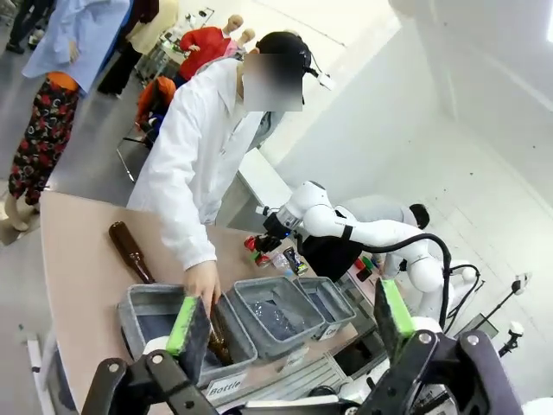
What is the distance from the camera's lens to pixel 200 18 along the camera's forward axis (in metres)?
2.94

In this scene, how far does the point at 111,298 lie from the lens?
545 mm

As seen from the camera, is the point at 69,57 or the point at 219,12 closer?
the point at 69,57

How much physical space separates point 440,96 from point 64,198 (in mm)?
3260

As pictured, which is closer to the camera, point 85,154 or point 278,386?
point 278,386

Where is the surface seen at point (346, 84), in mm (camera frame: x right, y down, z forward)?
(477, -880, 1993)

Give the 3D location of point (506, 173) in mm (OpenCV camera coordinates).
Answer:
(2381, -404, 2602)

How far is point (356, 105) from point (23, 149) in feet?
7.11

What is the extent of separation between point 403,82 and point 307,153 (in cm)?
103.4

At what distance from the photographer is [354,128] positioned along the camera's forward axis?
2437mm

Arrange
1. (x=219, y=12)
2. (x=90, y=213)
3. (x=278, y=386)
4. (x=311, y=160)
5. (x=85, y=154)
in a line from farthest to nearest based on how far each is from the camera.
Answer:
1. (x=219, y=12)
2. (x=311, y=160)
3. (x=85, y=154)
4. (x=278, y=386)
5. (x=90, y=213)

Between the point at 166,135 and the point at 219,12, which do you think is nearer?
the point at 166,135

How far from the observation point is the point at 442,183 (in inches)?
117.08

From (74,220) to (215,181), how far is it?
47.9cm

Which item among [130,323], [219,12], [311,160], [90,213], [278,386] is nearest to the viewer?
[130,323]

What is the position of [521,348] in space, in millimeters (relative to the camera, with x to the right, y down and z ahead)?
(2498, 1391, 2252)

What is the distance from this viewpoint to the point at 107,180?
187.7 cm

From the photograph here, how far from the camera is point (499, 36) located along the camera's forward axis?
154.8 cm

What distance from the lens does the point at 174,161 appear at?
694 millimetres

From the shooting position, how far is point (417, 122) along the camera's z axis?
9.548 ft

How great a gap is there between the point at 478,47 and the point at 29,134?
9.623 feet

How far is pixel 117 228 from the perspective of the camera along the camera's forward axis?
0.65 m

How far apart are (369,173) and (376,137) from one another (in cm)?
50.5
